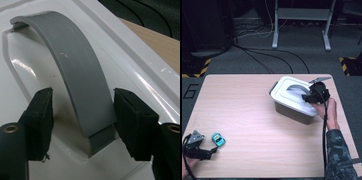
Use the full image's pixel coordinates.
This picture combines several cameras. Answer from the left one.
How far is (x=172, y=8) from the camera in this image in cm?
146.8

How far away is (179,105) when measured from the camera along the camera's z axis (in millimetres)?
262

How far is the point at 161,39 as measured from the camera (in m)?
0.353

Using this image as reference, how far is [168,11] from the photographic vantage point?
1.446 meters

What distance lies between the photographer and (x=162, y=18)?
1.382 metres

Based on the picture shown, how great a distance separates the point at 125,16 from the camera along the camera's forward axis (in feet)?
4.419
